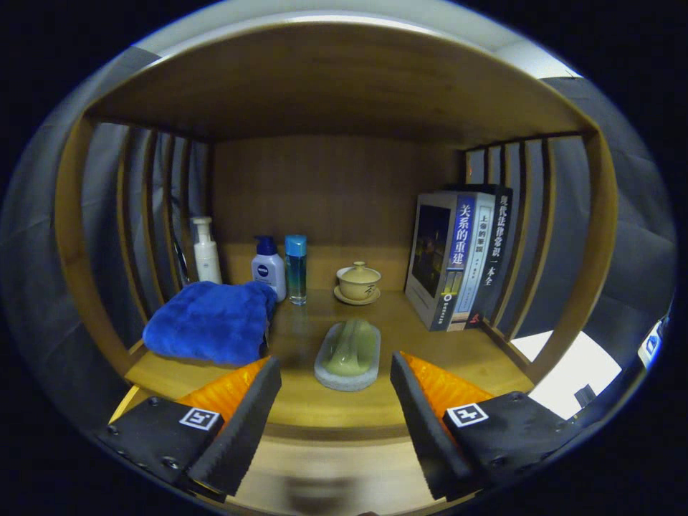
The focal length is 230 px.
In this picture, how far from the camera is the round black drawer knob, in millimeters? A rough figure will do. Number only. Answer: Can't see any round black drawer knob.
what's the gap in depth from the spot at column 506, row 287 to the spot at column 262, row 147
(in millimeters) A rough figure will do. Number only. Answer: 112
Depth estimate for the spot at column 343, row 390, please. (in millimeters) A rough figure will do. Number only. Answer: 224
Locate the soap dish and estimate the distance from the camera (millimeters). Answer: column 347, row 383, 220 millimetres
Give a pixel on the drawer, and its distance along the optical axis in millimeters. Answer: Can't see any drawer.
